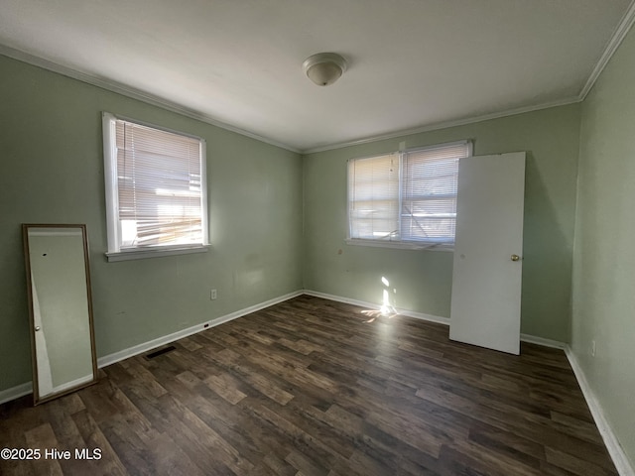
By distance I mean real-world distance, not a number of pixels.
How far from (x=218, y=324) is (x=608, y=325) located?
11.6 ft

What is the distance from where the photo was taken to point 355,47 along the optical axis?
5.63ft

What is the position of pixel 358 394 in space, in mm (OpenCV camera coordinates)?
(317, 1202, 1896)

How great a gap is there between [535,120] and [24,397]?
5.14 meters

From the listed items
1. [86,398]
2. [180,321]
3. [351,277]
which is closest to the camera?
[86,398]

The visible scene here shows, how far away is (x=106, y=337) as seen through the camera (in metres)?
2.24

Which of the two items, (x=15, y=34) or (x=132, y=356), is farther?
(x=132, y=356)

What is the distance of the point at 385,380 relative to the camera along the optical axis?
206 cm

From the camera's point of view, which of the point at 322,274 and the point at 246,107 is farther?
the point at 322,274

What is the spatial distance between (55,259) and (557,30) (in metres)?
3.87

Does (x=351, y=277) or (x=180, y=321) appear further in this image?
(x=351, y=277)

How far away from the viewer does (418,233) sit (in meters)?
3.33

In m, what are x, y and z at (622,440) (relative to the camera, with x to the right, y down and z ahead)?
(1.68, 1.11, 1.35)

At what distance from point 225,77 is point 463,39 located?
1808 millimetres

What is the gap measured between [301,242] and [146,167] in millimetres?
2594

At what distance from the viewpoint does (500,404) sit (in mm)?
1792

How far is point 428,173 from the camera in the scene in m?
3.21

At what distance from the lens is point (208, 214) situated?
9.87 feet

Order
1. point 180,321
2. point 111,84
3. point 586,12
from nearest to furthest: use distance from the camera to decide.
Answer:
point 586,12
point 111,84
point 180,321

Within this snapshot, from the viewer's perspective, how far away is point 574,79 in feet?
6.85

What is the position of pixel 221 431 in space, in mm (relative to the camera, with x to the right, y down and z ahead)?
(-604, 1224, 1556)

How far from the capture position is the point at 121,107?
7.47ft

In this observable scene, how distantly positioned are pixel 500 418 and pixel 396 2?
2.65 m
